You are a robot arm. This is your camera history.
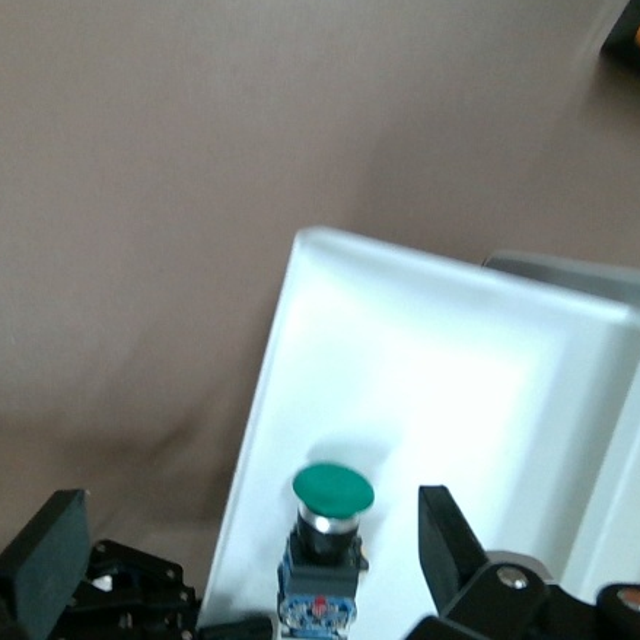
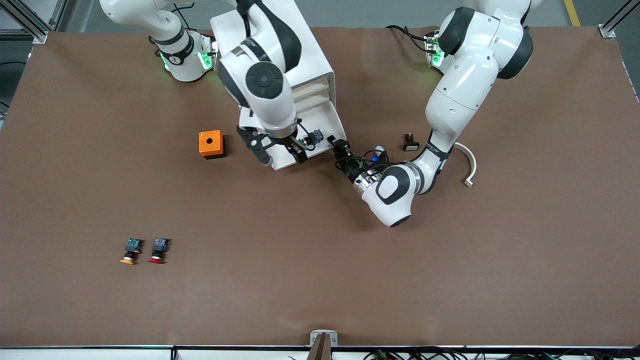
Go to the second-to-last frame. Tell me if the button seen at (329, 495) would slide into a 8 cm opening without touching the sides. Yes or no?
Yes.
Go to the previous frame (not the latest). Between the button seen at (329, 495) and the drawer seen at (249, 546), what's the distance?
5.2 cm.
